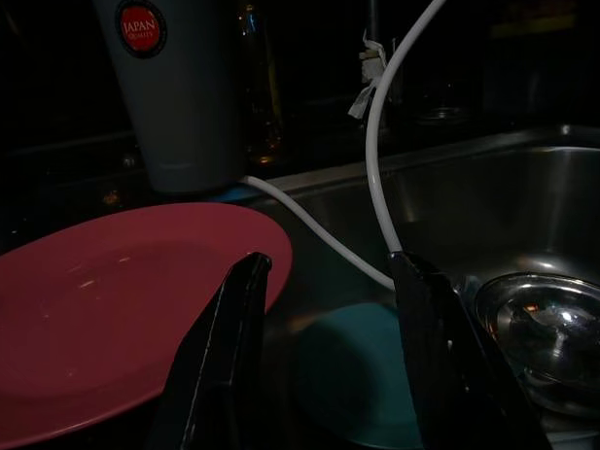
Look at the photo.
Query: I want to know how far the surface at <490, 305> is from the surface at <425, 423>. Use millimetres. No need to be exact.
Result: 417 mm
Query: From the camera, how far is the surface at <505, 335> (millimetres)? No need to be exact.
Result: 424 mm
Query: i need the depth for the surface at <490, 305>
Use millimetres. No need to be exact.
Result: 450 mm
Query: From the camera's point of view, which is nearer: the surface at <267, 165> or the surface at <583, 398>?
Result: The surface at <583, 398>
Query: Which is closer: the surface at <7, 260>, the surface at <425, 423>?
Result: The surface at <425, 423>
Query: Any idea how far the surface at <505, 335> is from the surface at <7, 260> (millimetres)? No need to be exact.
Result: 457 mm
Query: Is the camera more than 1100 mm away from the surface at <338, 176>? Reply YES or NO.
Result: NO
